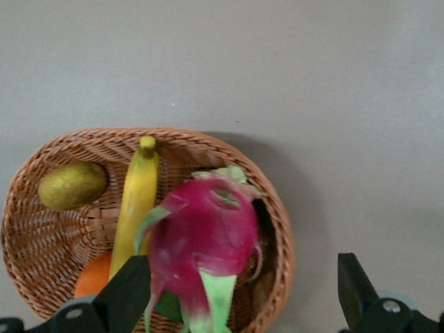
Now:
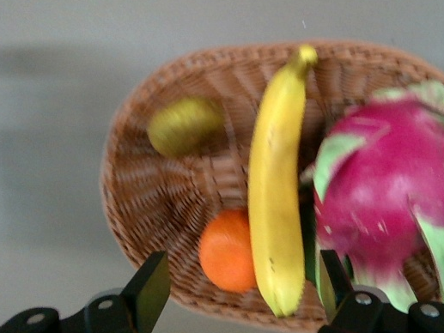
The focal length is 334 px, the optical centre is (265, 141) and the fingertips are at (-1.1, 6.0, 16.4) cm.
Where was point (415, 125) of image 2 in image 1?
[205, 202]
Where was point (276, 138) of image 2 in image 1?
[133, 200]
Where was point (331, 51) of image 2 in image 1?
[173, 137]
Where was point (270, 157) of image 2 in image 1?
[127, 215]
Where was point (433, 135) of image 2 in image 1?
[219, 209]
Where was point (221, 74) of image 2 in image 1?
[99, 147]
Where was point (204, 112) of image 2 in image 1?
[84, 177]
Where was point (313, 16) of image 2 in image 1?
[181, 100]
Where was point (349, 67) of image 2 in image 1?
[189, 148]
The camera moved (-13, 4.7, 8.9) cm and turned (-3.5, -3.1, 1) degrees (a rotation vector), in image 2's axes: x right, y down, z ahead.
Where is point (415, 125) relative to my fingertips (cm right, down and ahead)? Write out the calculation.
Match in image 1: (205, 202)
Lens distortion: small
Without the rotation = (205, 202) rotated by (3.5, 3.1, -1) degrees = (225, 182)
Disparity in x = 225 - 415 = -190 px
Pixels from centre = 225 - 265 = -40 px
Depth = (focal length · move right - pixels from centre · move ahead) / disparity = (334 · (-13) - (-40) · 8.9) / (-190) = (-4342 - (-356)) / (-190) = -3986 / (-190) = 21.0 cm
Right of the camera = (x - centre x) · depth / focal length = (415 - 265) · 21.0 / 334 = 9.4 cm
Down from the camera = (y - centre y) · depth / focal length = (125 - 141) · 21.0 / 334 = -1.0 cm
Offset = (right, down, depth) - fingertips = (9.4, -1.0, 21.0) - (-1.1, 6.0, 16.4) = (10.5, -7.0, 4.6) cm
Would closing now pinch that exact spot? no
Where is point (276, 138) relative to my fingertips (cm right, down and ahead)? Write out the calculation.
Match in image 1: (133, 200)
Lens distortion: small
Without the rotation = (133, 200) rotated by (3.5, 3.1, -1) degrees = (155, 180)
Disparity in x = 155 - 276 = -121 px
Pixels from centre = 155 - 265 = -110 px
Depth = (focal length · move right - pixels from centre · move ahead) / disparity = (334 · (-13) - (-110) · 8.9) / (-121) = (-4342 - (-979)) / (-121) = -3363 / (-121) = 27.8 cm
Right of the camera = (x - centre x) · depth / focal length = (276 - 265) · 27.8 / 334 = 0.9 cm
Down from the camera = (y - centre y) · depth / focal length = (138 - 141) · 27.8 / 334 = -0.2 cm
Offset = (right, down, depth) - fingertips = (0.9, -0.2, 27.8) - (-1.1, 6.0, 16.4) = (2.0, -6.2, 11.4) cm
Would closing now pinch that exact spot? no
